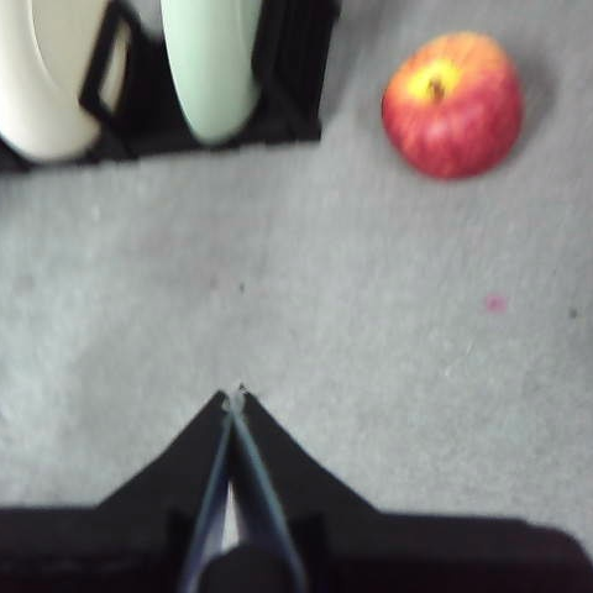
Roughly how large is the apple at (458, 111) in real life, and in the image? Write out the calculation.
Real size ≈ 7.6 cm
Edges: (414, 53), (499, 163)
Size in pixels = √((499 - 414)² + (163 - 53)²) = 139 px
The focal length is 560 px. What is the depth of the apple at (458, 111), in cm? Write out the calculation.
Distance from the camera = focal length × real size / size in pixels = 560 × 7.6 / 139 = 30.6 cm
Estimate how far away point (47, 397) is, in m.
0.443
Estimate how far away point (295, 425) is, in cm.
33.8
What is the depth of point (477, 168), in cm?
30.7
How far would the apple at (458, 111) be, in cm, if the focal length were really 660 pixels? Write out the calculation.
Distance from the camera = focal length × real size / size in pixels = 660 × 7.6 / 139 = 36.1 cm
